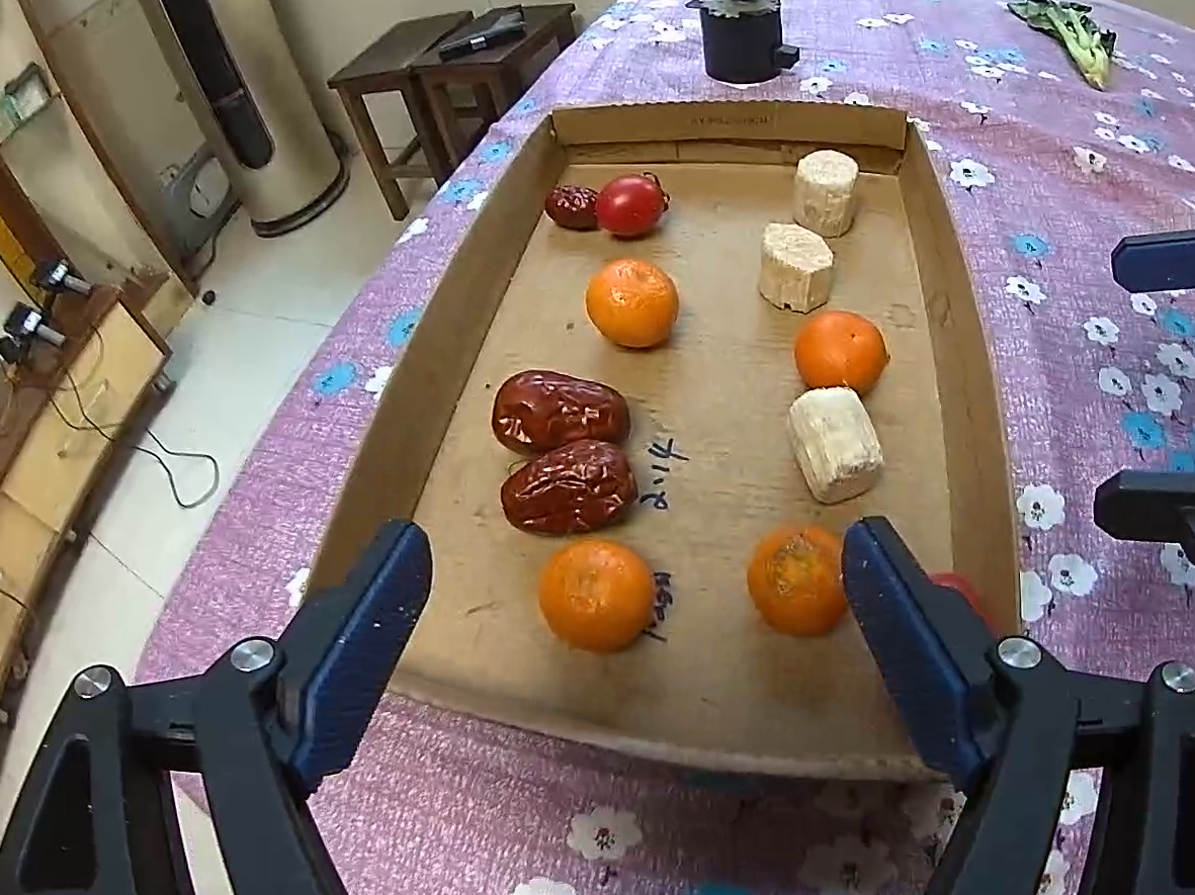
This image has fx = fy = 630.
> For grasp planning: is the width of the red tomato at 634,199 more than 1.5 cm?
Yes.
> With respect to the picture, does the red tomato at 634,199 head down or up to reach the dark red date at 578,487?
Down.
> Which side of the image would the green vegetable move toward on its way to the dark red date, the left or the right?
Left.
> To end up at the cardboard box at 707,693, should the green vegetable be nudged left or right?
Left.
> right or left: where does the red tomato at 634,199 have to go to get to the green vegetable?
Right.
